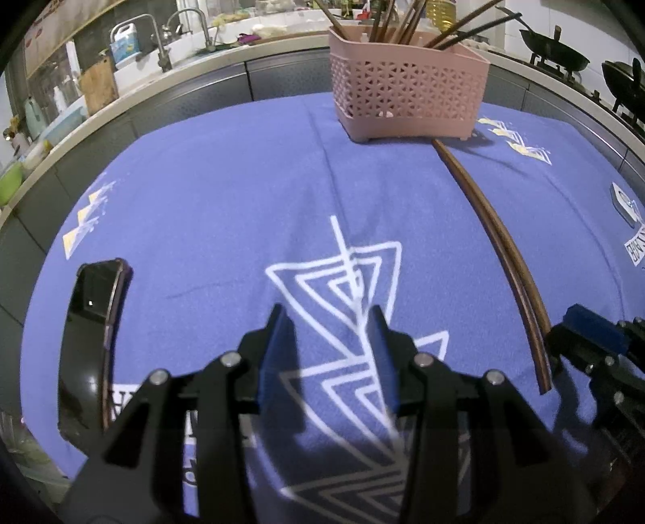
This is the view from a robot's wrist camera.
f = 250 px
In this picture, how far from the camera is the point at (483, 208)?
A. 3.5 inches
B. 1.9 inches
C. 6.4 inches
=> C
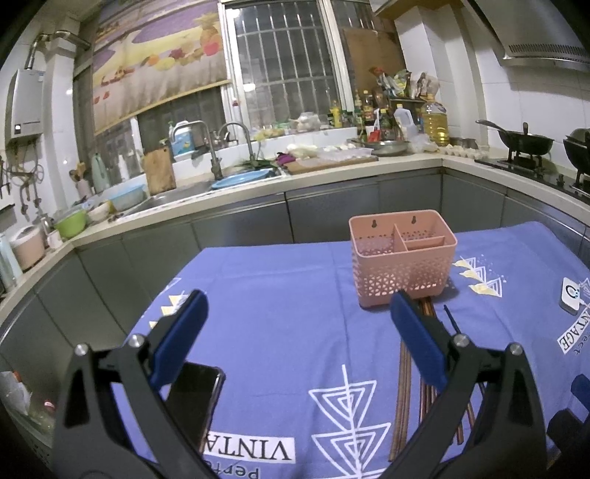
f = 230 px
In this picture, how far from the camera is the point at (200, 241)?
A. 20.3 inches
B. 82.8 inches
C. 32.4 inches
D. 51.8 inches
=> C
